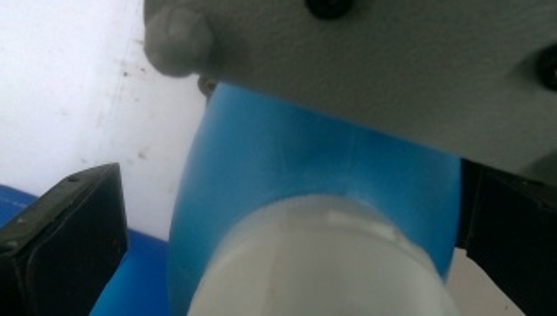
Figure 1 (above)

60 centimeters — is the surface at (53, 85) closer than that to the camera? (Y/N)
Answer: Y
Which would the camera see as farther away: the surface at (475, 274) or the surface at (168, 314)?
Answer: The surface at (475, 274)
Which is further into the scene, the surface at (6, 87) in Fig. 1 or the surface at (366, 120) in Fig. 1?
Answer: The surface at (6, 87) in Fig. 1
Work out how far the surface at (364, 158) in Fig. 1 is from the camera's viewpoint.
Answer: 7 centimeters
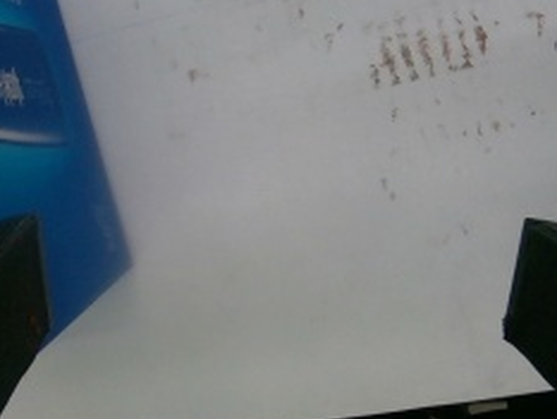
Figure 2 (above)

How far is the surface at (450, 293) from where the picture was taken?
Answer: 36 centimeters
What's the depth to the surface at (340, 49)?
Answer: 33 centimeters
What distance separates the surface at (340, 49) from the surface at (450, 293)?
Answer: 18 centimeters
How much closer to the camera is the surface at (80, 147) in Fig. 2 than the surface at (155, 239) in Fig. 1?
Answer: 6 centimeters
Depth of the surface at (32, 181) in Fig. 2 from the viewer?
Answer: 25 centimeters
